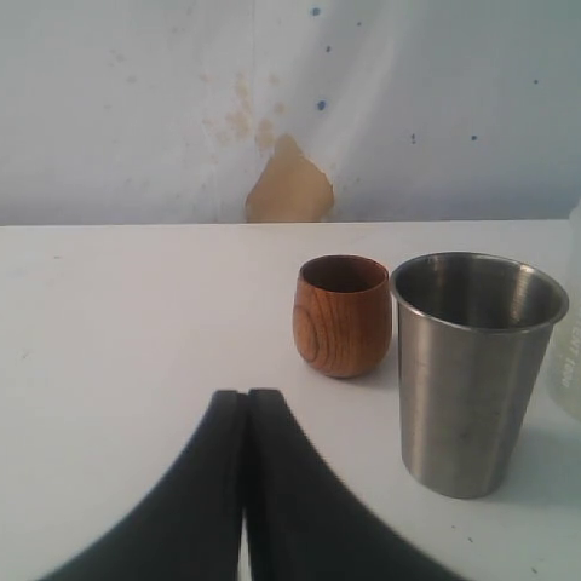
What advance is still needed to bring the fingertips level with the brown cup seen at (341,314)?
Something like 267 millimetres.
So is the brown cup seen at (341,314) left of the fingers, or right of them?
I'd say right.
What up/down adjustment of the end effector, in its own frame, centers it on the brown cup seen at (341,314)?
It's 102 millimetres down in the gripper's frame.
